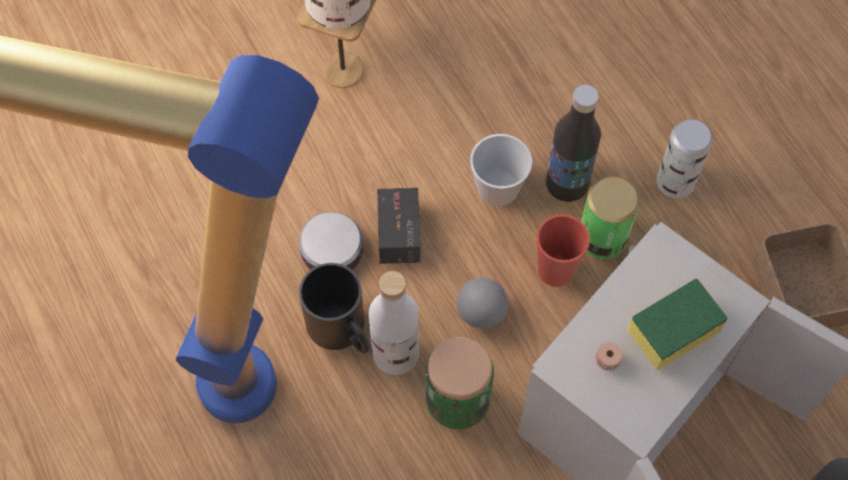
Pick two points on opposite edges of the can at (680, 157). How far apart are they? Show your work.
Physical span: about 5.2 cm
Edge pixels: (665, 152), (702, 165)
Apparent span = sqrt((702 - 665)^2 + (165 - 152)^2) = 39 px
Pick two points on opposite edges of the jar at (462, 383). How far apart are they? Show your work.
Physical span: about 8.0 cm
Edge pixels: (426, 383), (492, 383)
Apparent span = 492 - 426 = 66 px
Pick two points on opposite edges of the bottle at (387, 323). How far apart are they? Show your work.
Physical span: about 5.7 cm
Edge pixels: (370, 323), (418, 323)
Apparent span = 418 - 370 = 48 px
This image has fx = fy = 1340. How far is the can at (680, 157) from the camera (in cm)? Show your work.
Depth = focal length * physical span / apparent span = 1340 * 5.2 / 39 = 178.7 cm
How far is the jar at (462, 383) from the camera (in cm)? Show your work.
Depth = focal length * physical span / apparent span = 1340 * 8.0 / 66 = 162.4 cm
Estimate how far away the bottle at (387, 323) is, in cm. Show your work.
Depth = focal length * physical span / apparent span = 1340 * 5.7 / 48 = 159.1 cm
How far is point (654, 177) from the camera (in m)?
1.844
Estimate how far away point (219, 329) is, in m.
1.428
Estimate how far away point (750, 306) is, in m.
1.509
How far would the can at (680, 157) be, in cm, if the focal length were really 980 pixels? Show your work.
Depth = focal length * physical span / apparent span = 980 * 5.2 / 39 = 130.7 cm
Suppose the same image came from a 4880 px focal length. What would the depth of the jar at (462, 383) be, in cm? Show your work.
Depth = focal length * physical span / apparent span = 4880 * 8.0 / 66 = 591.5 cm
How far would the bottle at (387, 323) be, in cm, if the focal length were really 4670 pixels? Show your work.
Depth = focal length * physical span / apparent span = 4670 * 5.7 / 48 = 554.6 cm
